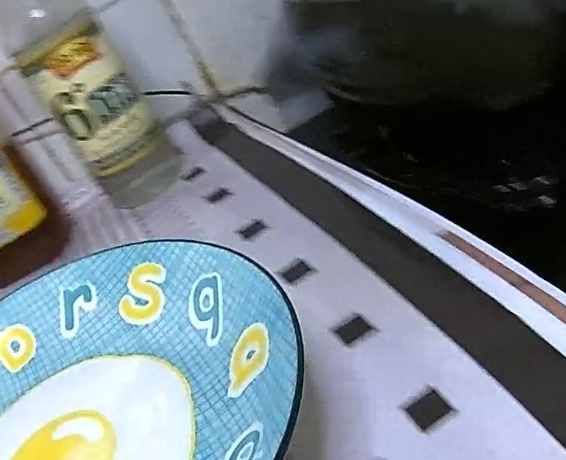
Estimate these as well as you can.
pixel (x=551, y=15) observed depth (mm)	276
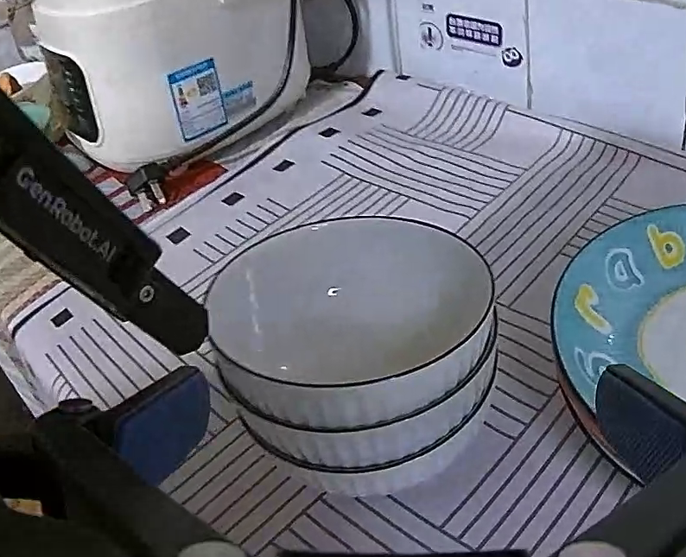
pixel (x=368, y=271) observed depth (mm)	297
